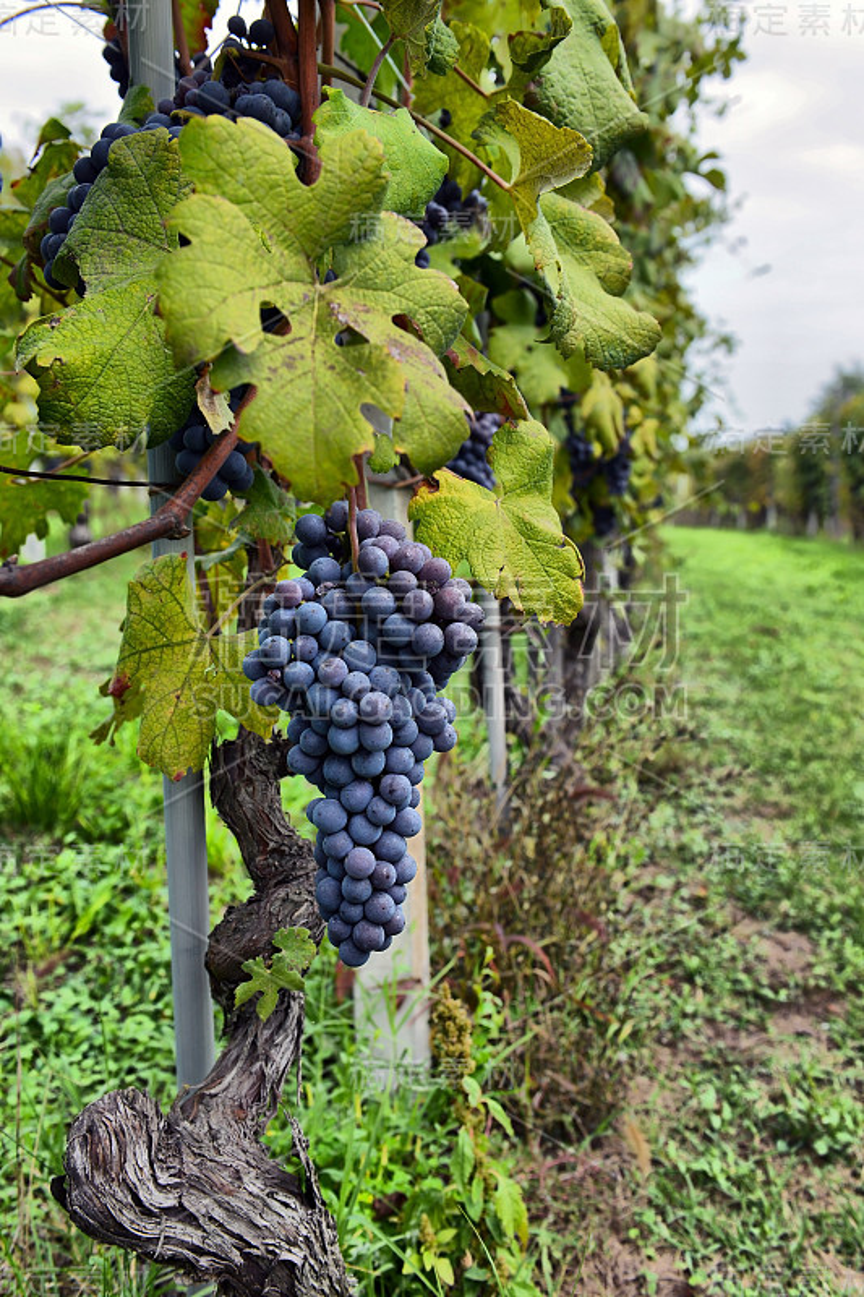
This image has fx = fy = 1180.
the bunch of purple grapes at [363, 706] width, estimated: 9.1cm
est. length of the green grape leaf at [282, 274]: 15.8cm
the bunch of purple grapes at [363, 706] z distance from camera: 51.3cm
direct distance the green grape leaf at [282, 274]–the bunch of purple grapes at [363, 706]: 18.1cm
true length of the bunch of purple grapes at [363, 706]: 20.4cm
